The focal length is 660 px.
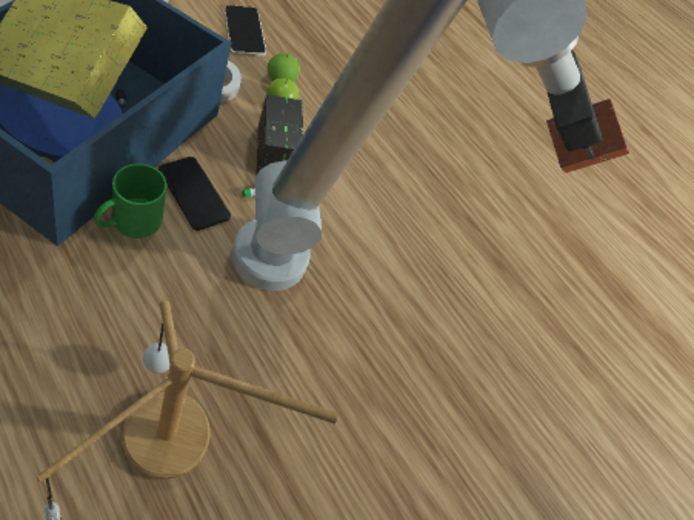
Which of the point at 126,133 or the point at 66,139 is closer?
the point at 126,133

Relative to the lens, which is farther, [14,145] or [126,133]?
[126,133]

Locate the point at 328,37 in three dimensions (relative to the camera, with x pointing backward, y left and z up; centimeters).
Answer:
(-142.5, 4.0, 48.7)

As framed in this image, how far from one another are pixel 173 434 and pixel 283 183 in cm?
35.1

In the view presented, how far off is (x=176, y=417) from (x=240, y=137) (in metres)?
0.575

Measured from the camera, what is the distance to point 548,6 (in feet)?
2.163

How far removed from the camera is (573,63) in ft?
2.544

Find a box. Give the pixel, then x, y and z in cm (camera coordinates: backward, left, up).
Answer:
(279, 130), at (-111.3, 11.6, 22.2)

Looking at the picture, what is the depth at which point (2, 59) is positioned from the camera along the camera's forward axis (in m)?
0.932

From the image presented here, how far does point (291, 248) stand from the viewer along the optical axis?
0.948 metres

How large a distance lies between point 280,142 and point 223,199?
0.136 metres

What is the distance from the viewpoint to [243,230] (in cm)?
103.0

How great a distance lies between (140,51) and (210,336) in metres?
0.575

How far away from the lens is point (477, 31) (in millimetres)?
1598

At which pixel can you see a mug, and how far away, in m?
(136, 190), 1.023 m

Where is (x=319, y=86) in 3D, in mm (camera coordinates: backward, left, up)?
(-1325, 56, 351)

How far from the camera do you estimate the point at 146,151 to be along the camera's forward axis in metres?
1.030

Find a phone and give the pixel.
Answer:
[194,193]

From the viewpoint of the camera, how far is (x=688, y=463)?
3.535 ft

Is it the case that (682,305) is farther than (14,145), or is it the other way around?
(682,305)
